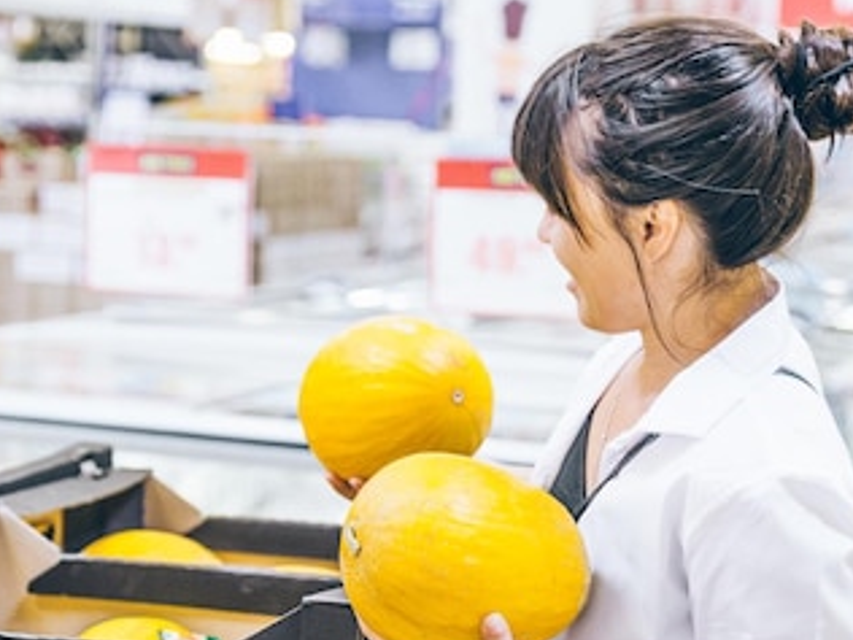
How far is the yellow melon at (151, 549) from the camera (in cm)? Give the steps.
Edges: (82, 550), (220, 560)
Actual size ≈ 13.7 cm
Apparent size = √((220 − 82)² + (560 − 550)²) = 138 px
Focal length ≈ 2120 px
Depth = focal length × actual size ÷ apparent size = 2120 × 13.7 ÷ 138 = 210.5 cm
